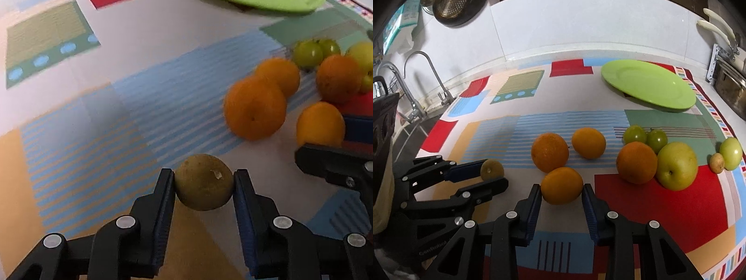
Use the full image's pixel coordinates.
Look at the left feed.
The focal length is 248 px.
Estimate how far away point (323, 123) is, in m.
0.13
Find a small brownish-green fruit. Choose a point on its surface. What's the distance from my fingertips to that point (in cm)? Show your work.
Where the fingertips would meet: pixel (203, 177), depth ≈ 13.1 cm
Small brownish-green fruit: pixel (203, 181), depth ≈ 10.4 cm
Ahead = object depth − fingertip depth = 10.4 − 13.1 = -2.7 cm
Right of the fingertips ≈ 0.0 cm
Down from the fingertips ≈ -0.5 cm
Total distance = √(ahead² + right² + down²) = √((-2.7)² + 0.0² + (-0.5)²) = 2.7 cm
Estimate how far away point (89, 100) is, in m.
0.18
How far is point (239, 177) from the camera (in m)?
0.11
